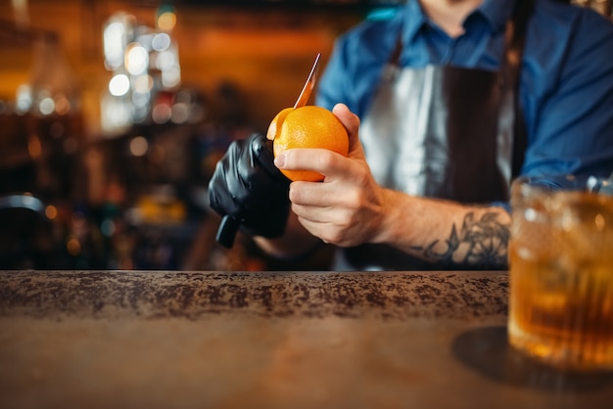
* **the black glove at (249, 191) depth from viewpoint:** 39.2 in
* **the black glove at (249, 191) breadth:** 4.1 in
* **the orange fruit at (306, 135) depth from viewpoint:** 35.5 in
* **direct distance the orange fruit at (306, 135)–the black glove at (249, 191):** 4.8 in
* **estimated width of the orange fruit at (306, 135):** 3.1 in
